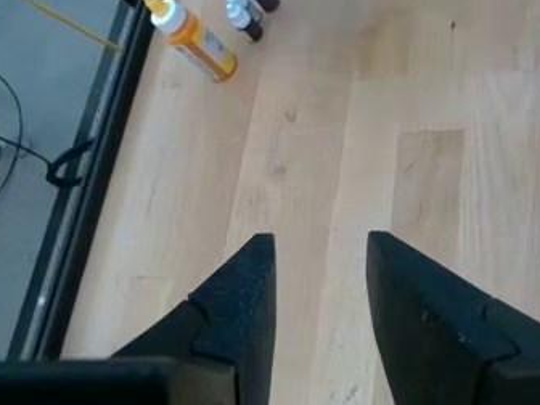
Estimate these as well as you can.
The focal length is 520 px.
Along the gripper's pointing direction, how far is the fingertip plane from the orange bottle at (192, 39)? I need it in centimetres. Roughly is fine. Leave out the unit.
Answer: 37
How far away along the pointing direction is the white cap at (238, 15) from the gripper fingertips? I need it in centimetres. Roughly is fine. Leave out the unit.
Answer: 40
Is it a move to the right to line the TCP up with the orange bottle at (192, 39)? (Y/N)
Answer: N
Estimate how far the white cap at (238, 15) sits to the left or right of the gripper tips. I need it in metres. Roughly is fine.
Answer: 0.04 to the left
